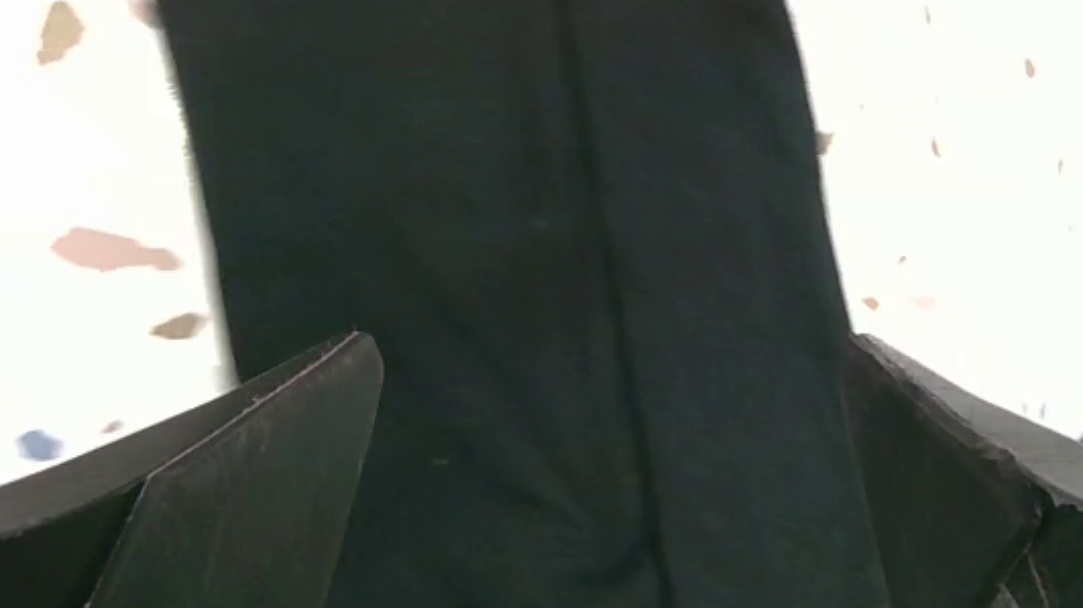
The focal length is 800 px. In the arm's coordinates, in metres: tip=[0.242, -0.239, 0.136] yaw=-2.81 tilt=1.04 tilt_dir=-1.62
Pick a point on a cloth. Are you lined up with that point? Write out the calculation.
Cloth: pixel (495, 234)
Where the gripper would land, going straight down: (407, 325)
Error right in the picture ~ 0.029 m
Error up in the picture ~ 0.030 m
Picture right, in the arm's axes = (cos(yaw), sin(yaw)) = (cos(-2.81), sin(-2.81)) = (-0.946, -0.326)
Picture up, in the arm's axes = (-sin(yaw), cos(yaw)) = (0.326, -0.946)
Move = error right * picture right + error up * picture up = 0.029 * (-0.946, -0.326) + 0.030 * (0.326, -0.946) = (-0.018, -0.038) m
Target = tip + move = (0.242, -0.239) + (-0.018, -0.038) = (0.224, -0.277) m
Distance to move = sqrt((-0.018)**2 + (-0.038)**2) = 0.042 m
Lined up (within 0.02 m)? 0.042 >= 0.02, so no
